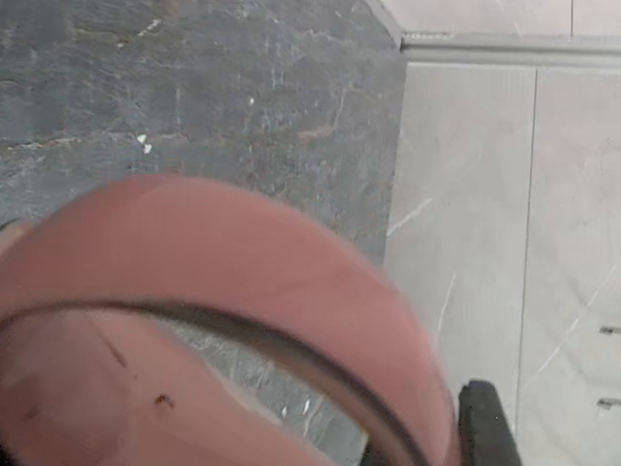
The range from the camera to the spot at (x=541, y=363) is 29.0 inches.
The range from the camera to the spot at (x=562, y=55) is 28.4 inches.
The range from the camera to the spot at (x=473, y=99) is 31.0 inches.
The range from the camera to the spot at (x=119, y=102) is 12.8 inches.
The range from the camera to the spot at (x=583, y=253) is 28.3 inches.
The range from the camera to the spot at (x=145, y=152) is 13.8 inches.
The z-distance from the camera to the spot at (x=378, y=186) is 28.3 inches.
